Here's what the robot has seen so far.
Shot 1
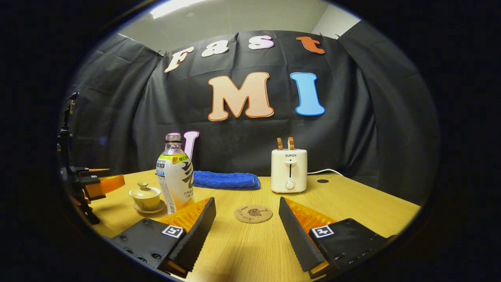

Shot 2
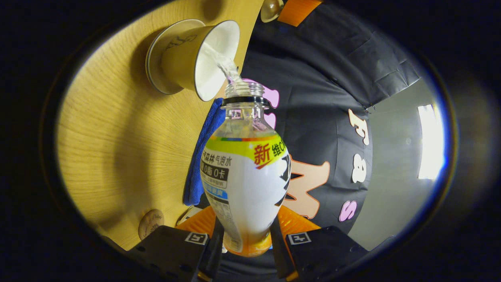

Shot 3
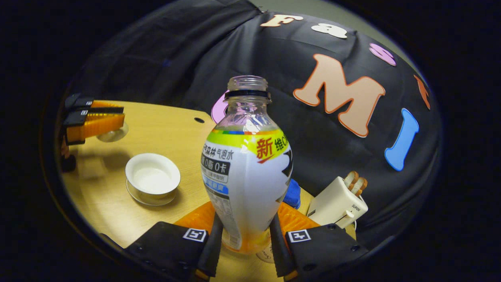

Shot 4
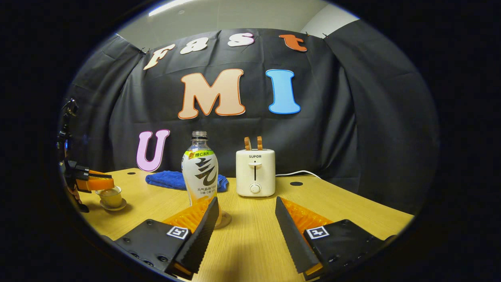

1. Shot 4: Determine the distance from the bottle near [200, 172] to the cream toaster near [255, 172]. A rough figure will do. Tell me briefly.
roughly 231 millimeters
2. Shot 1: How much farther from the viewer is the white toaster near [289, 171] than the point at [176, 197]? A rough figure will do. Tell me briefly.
My estimate is 245 millimeters.
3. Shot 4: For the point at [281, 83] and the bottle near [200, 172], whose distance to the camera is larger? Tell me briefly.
The point at [281, 83], by depth.
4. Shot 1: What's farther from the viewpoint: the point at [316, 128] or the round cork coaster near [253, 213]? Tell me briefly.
It's the point at [316, 128].
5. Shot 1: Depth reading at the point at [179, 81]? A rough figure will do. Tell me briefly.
Maybe 746 millimeters.
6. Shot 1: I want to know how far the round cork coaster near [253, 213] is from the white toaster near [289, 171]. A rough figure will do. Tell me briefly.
200 millimeters
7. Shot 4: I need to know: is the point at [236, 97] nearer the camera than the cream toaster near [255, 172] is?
no
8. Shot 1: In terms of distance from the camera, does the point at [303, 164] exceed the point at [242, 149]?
no
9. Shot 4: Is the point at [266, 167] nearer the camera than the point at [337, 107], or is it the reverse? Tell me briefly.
Closer: the point at [266, 167]
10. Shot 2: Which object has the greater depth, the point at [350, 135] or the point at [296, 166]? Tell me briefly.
Looks like the point at [350, 135].
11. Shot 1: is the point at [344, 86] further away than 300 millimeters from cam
yes
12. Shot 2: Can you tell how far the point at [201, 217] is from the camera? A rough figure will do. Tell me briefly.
The camera is 84 millimeters from the point at [201, 217].
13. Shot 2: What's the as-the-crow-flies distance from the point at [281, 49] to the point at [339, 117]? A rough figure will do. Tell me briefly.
It's about 647 millimeters.
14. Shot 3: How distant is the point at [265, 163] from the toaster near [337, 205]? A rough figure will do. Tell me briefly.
It's about 336 millimeters.
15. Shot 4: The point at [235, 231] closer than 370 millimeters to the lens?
yes
